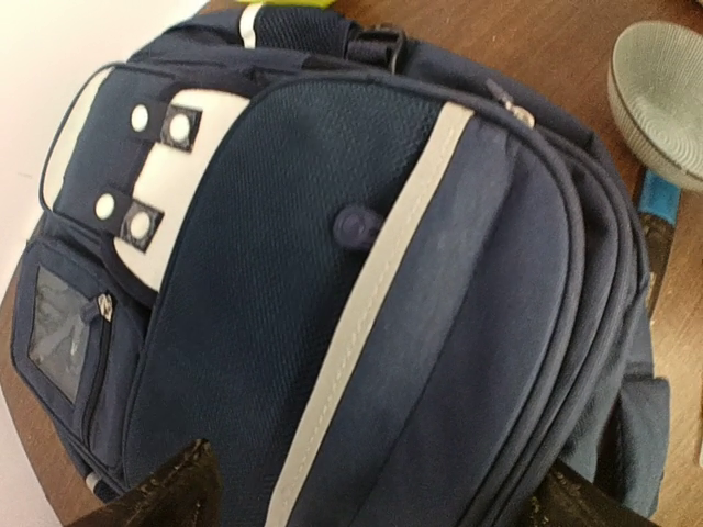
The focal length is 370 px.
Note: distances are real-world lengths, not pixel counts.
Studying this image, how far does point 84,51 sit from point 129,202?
0.916ft

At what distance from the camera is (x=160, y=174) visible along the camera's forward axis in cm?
17.8

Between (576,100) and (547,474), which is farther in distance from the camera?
(576,100)

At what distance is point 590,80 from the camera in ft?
0.66

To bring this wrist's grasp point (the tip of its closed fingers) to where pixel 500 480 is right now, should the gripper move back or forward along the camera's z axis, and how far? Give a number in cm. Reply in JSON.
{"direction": "back", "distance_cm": 1.9}

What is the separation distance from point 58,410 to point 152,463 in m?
0.14

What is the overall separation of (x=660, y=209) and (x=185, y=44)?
0.32 m

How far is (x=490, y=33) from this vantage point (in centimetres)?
22.3

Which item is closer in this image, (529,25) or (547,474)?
(547,474)

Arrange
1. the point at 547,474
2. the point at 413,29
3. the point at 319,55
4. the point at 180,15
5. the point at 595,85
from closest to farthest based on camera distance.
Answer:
the point at 547,474, the point at 319,55, the point at 595,85, the point at 413,29, the point at 180,15

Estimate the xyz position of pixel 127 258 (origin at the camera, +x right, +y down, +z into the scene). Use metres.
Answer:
(-0.130, -0.009, 0.179)

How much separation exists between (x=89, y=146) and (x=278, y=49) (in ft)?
0.46

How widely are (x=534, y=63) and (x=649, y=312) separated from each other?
182mm

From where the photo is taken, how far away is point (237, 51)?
0.595 ft

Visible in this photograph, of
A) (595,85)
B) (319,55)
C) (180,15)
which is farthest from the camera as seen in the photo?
(180,15)

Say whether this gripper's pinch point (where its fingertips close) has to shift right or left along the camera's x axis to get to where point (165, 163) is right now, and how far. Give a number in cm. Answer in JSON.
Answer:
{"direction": "left", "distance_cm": 10.8}

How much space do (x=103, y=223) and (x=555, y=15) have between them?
1.155ft

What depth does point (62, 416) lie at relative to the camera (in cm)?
20.6

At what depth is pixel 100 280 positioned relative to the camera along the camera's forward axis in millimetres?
190

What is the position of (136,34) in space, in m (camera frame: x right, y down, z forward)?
(-0.255, -0.274, 0.307)

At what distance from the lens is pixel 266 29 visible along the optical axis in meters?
0.19

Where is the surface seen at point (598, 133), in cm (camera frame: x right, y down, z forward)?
(15.5, -9.2, 19.5)

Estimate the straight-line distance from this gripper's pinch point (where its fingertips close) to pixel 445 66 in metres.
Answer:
0.17

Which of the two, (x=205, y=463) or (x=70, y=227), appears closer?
(x=205, y=463)

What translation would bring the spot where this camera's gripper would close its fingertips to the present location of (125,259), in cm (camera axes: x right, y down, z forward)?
(-13.3, -6.1, 8.6)

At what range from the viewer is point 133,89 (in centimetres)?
18.7

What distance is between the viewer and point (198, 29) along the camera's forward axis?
7.81 inches
